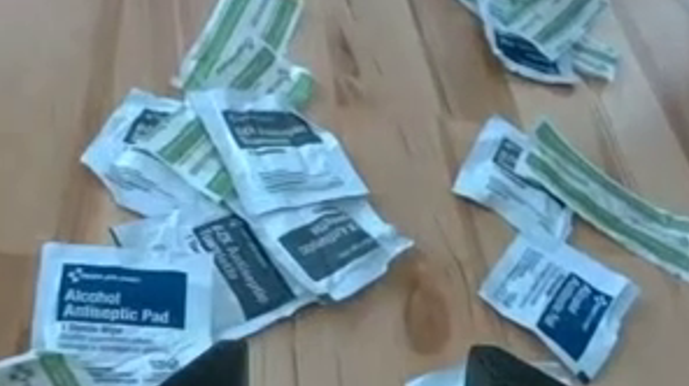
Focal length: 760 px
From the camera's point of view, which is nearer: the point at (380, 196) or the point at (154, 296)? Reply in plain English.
The point at (154, 296), I think.
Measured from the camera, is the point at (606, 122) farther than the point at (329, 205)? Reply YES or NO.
YES
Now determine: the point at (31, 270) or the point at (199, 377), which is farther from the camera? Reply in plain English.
That would be the point at (31, 270).
